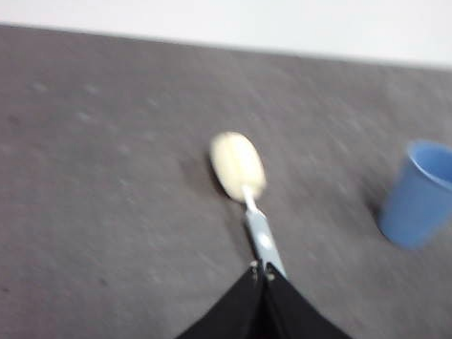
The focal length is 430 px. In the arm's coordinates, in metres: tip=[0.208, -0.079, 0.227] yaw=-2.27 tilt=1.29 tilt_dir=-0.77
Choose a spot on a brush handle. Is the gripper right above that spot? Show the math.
Brush handle: at (262, 232)
Spot straight below the gripper: below the picture
Offset right in the picture: about 0.047 m
Offset up in the picture: about 0.234 m
Picture right, in the arm's axes = (cos(yaw), sin(yaw)) = (cos(-2.27), sin(-2.27)) = (-0.644, -0.765)
Picture up, in the arm's axes = (-sin(yaw), cos(yaw)) = (0.765, -0.644)
Move = offset right * picture right + offset up * picture up = 0.047 * (-0.644, -0.765) + 0.234 * (0.765, -0.644) = (0.149, -0.187) m
Target = tip + move = (0.208, -0.079) + (0.149, -0.187) = (0.357, -0.266) m
Length of the move = sqrt(0.149^2 + (-0.187)^2) = 0.239 m
Lined up (within 0.02 m)? 0.239 >= 0.02, so no
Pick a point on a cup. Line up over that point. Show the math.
Cup: at (427, 194)
Spot straight below the gripper: below the picture
Offset right in the picture: about 0.209 m
Offset up in the picture: about 0.269 m
Picture right, in the arm's axes = (cos(yaw), sin(yaw)) = (cos(-2.27), sin(-2.27)) = (-0.644, -0.765)
Picture up, in the arm's axes = (-sin(yaw), cos(yaw)) = (0.765, -0.644)
Move = offset right * picture right + offset up * picture up = 0.209 * (-0.644, -0.765) + 0.269 * (0.765, -0.644) = (0.071, -0.333) m
Target = tip + move = (0.208, -0.079) + (0.071, -0.333) = (0.279, -0.412) m
Length of the move = sqrt(0.071^2 + (-0.333)^2) = 0.340 m
Lined up before moving (within 0.02 m)? 0.340 >= 0.02, so no
